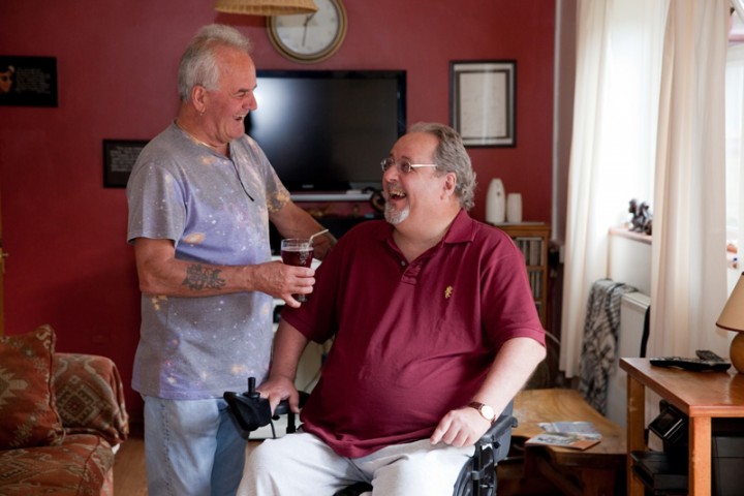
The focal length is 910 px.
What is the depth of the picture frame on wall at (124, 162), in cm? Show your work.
Opposite edges: (123, 139), (123, 188)
Physical size across the line of sight: about 27.1 cm
Size in pixels = 188 - 139 = 49 px
Depth = focal length * physical size / size in pixels = 910 * 27.1 / 49 = 503.3 cm
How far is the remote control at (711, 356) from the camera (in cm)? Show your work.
Opposite edges: (696, 356), (722, 358)
Physical size across the line of sight: about 7.9 cm
Size in pixels = sqrt((722 - 696)^2 + (358 - 356)^2) = 26 px
Depth = focal length * physical size / size in pixels = 910 * 7.9 / 26 = 276.5 cm
